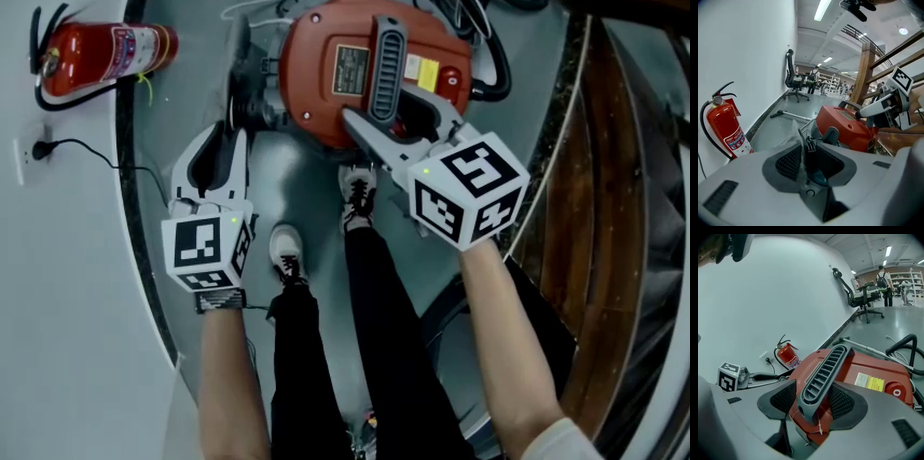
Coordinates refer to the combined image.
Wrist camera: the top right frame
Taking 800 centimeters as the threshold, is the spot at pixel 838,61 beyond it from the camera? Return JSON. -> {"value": false}
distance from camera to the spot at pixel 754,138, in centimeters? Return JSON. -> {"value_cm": 46.0}
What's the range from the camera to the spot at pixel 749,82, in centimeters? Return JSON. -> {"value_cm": 37.6}
